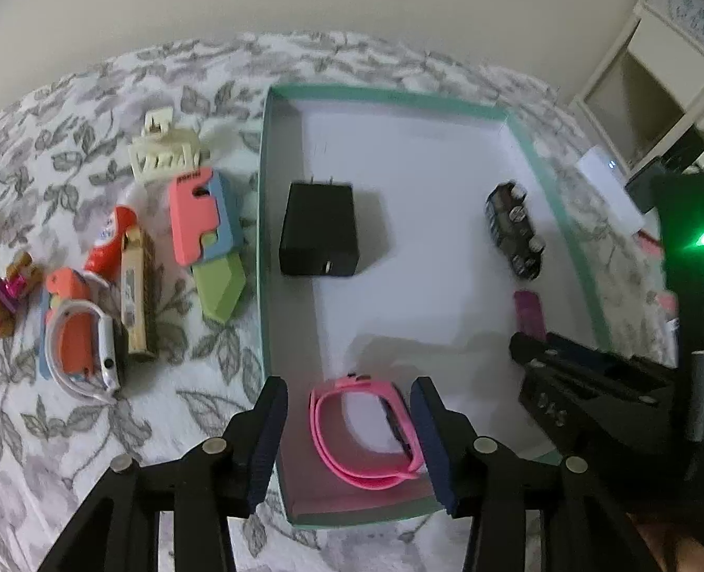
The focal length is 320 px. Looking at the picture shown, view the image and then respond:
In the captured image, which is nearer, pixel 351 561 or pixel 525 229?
pixel 351 561

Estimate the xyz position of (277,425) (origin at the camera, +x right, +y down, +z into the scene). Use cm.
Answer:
(-2.5, 4.6, 9.8)

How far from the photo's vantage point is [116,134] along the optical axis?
21.8 centimetres

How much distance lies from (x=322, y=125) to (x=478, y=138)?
0.493ft

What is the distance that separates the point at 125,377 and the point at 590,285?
32.4cm

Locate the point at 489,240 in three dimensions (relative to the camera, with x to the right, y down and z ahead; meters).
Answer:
(0.103, -0.035, 0.224)

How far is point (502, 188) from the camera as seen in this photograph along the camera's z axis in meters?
0.210

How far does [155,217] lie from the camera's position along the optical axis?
19.3 centimetres

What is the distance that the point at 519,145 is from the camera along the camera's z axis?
0.849 ft

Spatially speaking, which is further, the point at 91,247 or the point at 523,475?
the point at 91,247

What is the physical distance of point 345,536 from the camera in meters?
0.136

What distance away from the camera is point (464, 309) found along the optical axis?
19.8cm

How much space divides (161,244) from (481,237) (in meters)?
0.225

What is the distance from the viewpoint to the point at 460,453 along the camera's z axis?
0.073 meters

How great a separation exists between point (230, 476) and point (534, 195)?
299 mm

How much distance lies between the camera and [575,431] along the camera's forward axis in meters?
0.077

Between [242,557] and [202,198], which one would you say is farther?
[202,198]

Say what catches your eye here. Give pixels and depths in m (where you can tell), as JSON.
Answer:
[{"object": "floral cloth", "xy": [86, 467]}, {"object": "matte black charger block", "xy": [319, 229], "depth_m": 0.171}, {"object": "white smartwatch", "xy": [86, 352], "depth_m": 0.140}, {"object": "teal-rimmed box", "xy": [547, 174], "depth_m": 0.232}, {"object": "blocky pink-blue-green toy knife", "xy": [209, 242], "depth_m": 0.172}, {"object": "pink watch band", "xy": [366, 436]}]
